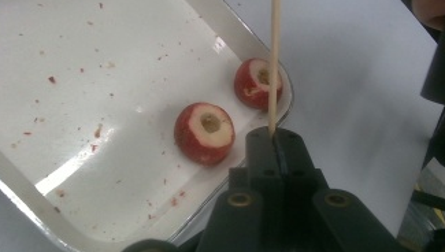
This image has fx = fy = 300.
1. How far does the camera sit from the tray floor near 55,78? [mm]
Approximately 138mm.
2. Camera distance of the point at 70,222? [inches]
Around 4.6in.
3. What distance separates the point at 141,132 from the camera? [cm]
About 14.5cm from the camera.
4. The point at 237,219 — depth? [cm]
I'd say 6.3cm.
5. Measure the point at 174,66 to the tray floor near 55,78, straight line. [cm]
5.9cm or so.
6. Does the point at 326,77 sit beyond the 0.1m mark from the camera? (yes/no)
yes
